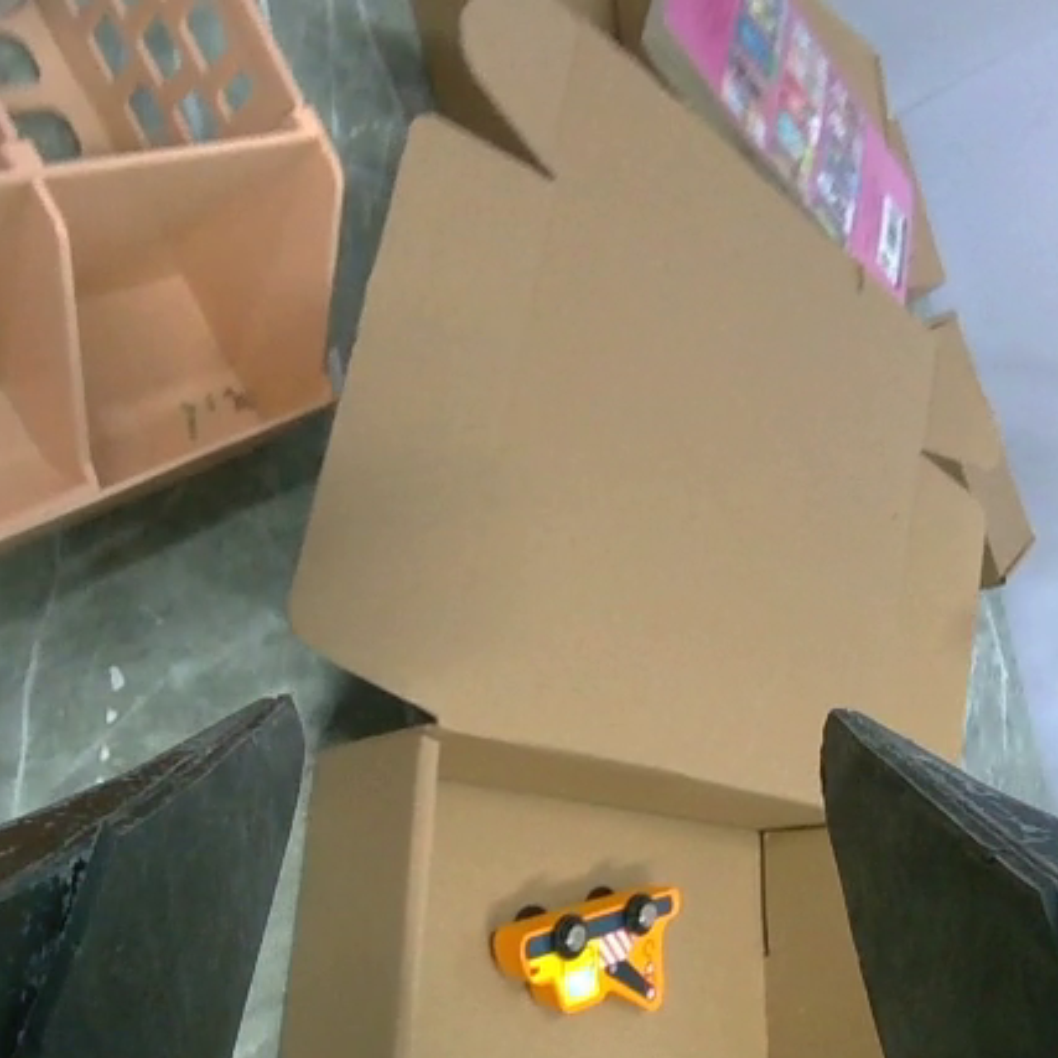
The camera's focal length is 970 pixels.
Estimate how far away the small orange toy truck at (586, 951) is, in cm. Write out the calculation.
True size ≈ 3.8 cm
Opposite edges: (585, 900), (588, 1006)
Size in the image = √((588 − 585)² + (1006 − 900)²) = 106 px
Distance = focal length × true size ÷ size in the image = 970 × 3.8 ÷ 106 = 34.8 cm
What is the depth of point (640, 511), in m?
0.34
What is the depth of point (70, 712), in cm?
27.1
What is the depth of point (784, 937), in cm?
46.3
